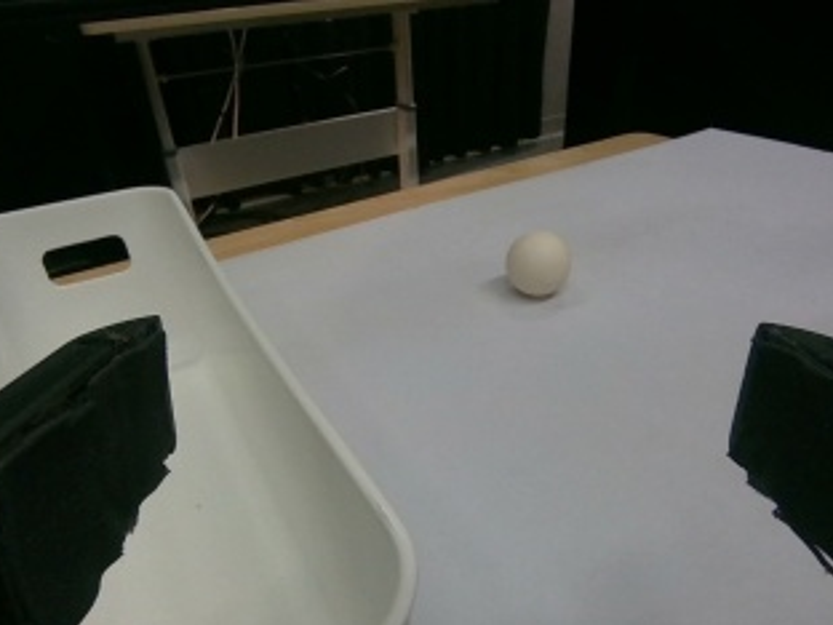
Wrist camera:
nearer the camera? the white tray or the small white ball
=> The white tray, it seems.
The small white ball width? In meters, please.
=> Close to 0.038 m.
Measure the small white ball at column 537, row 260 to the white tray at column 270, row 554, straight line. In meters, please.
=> I get 0.225 m.
